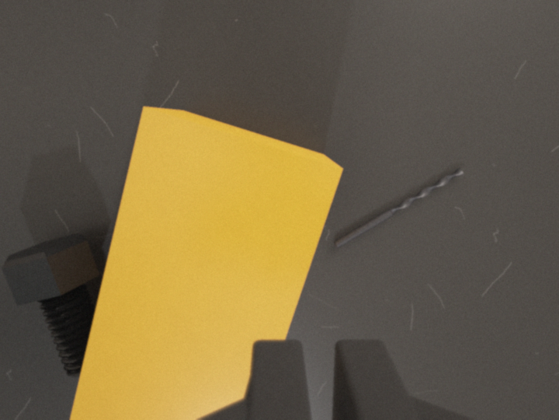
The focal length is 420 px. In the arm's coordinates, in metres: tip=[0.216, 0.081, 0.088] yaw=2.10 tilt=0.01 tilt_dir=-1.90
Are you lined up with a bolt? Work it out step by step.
Bolt: pixel (53, 278)
Where the gripper would land: (296, 251)
Gap right in the picture: about -0.094 m
Gap up in the picture: about -0.002 m
Picture right, in the arm's axes = (cos(yaw), sin(yaw)) = (cos(2.10), sin(2.10)) = (-0.505, 0.863)
Picture up, in the arm's axes = (-sin(yaw), cos(yaw)) = (-0.863, -0.505)
Move = gap right * picture right + gap up * picture up = -0.094 * (-0.505, 0.863) + (-0.002) * (-0.863, -0.505) = (0.049, -0.080) m
Target = tip + move = (0.216, 0.081) + (0.049, -0.080) = (0.265, 0.001) m
Distance to move = sqrt(0.049^2 + (-0.080)^2) = 0.094 m
Lined up (within 0.02 m)? 0.094 >= 0.02, so no
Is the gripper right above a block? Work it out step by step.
Block: pixel (199, 266)
Where the gripper would land: (296, 251)
Gap right in the picture: about -0.034 m
Gap up in the picture: about 0.012 m (measured in the arm's xy plane; from this camera angle, the point appears below the landing spot)
Picture right, in the arm's axes = (cos(yaw), sin(yaw)) = (cos(2.10), sin(2.10)) = (-0.505, 0.863)
Picture up, in the arm's axes = (-sin(yaw), cos(yaw)) = (-0.863, -0.505)
Move = gap right * picture right + gap up * picture up = -0.034 * (-0.505, 0.863) + 0.012 * (-0.863, -0.505) = (0.007, -0.035) m
Target = tip + move = (0.216, 0.081) + (0.007, -0.035) = (0.223, 0.046) m
Distance to move = sqrt(0.007^2 + (-0.035)^2) = 0.036 m
Lined up (within 0.02 m)? 0.036 >= 0.02, so no
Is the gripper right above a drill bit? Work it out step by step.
Drill bit: pixel (393, 211)
Where the gripper would land: (296, 251)
Gap right in the picture: about 0.042 m
Gap up in the picture: about 0.019 m
Picture right, in the arm's axes = (cos(yaw), sin(yaw)) = (cos(2.10), sin(2.10)) = (-0.505, 0.863)
Picture up, in the arm's axes = (-sin(yaw), cos(yaw)) = (-0.863, -0.505)
Move = gap right * picture right + gap up * picture up = 0.042 * (-0.505, 0.863) + 0.019 * (-0.863, -0.505) = (-0.038, 0.027) m
Target = tip + move = (0.216, 0.081) + (-0.038, 0.027) = (0.178, 0.108) m
Distance to move = sqrt((-0.038)^2 + 0.027^2) = 0.047 m
Lined up (within 0.02 m)? 0.047 >= 0.02, so no
